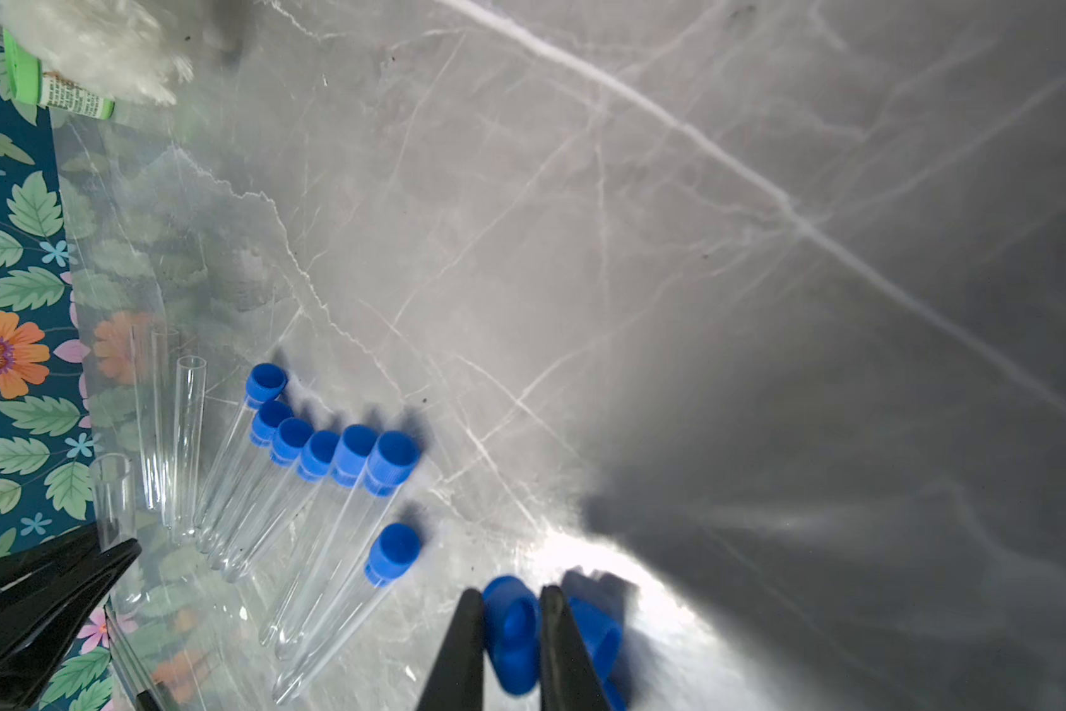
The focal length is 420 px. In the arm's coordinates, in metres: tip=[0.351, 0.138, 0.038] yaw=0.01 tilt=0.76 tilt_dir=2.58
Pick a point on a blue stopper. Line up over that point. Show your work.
Blue stopper: at (512, 606)
Going straight down, the gripper lands at: (564, 562)
Error right in the image ≈ 0.006 m, after correcting for the viewing angle (in raw pixels, the point is left of the landing spot)
Error up in the image ≈ 0.005 m, after correcting for the viewing angle (in raw pixels, the point is below the landing spot)
Image right, in the arm's axes = (cos(yaw), sin(yaw)) = (cos(0.01), sin(0.01)) = (1.000, 0.010)
Image up, in the arm's axes = (-sin(yaw), cos(yaw)) = (-0.010, 1.000)
Move = error right × image right + error up × image up = 0.006 × (1.000, 0.010) + 0.005 × (-0.010, 1.000) = (0.006, 0.005) m
Goal = tip + move = (0.351, 0.138) + (0.006, 0.005) = (0.357, 0.143) m
Distance to move = √(0.006² + 0.005²) = 0.008 m
Lined up already (within 0.02 m)? 0.008 < 0.02, so yes
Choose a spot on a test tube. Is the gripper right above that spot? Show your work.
Test tube: at (192, 367)
Going straight down, the gripper lands at: (564, 562)
Error right in the image ≈ -0.288 m
Error up in the image ≈ 0.035 m
Image right, in the arm's axes = (cos(yaw), sin(yaw)) = (cos(0.01), sin(0.01)) = (1.000, 0.010)
Image up, in the arm's axes = (-sin(yaw), cos(yaw)) = (-0.010, 1.000)
Move = error right × image right + error up × image up = -0.288 × (1.000, 0.010) + 0.035 × (-0.010, 1.000) = (-0.288, 0.032) m
Goal = tip + move = (0.351, 0.138) + (-0.288, 0.032) = (0.063, 0.170) m
Distance to move = √((-0.288)² + 0.032²) = 0.290 m
Lined up (within 0.02 m)? 0.290 ≥ 0.02, so no
